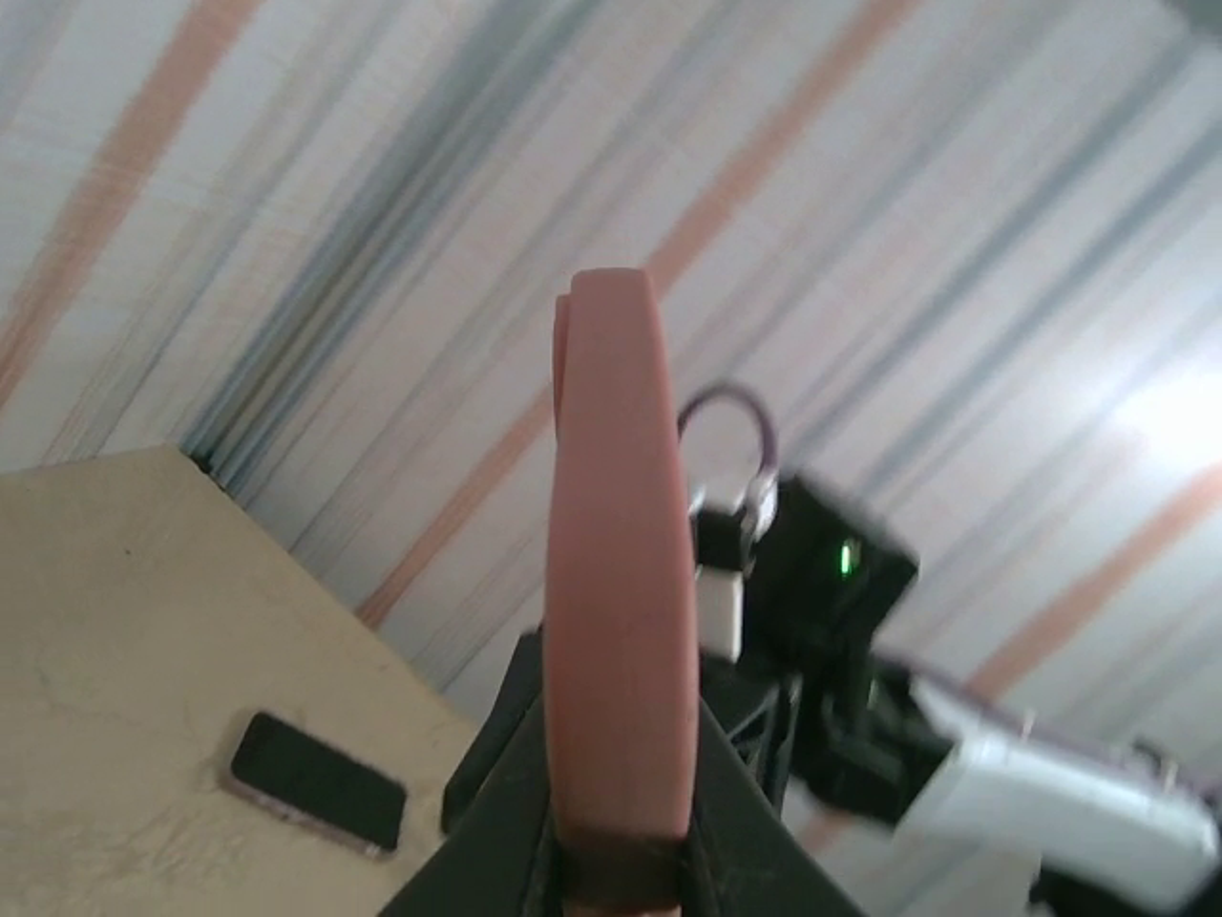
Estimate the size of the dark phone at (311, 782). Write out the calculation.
Actual size ≈ 14.3 cm
Edge pixels: (240, 747), (400, 827)
Size in pixels = √((400 − 240)² + (827 − 747)²) = 179 px
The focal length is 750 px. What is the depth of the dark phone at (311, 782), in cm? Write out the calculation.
Distance = focal length × actual size / size in pixels = 750 × 14.3 / 179 = 59.9 cm
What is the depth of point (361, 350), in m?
0.812
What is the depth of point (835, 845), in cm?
79.8
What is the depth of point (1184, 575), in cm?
70.7
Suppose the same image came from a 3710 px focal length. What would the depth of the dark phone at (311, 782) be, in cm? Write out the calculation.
Distance = focal length × actual size / size in pixels = 3710 × 14.3 / 179 = 296.4 cm
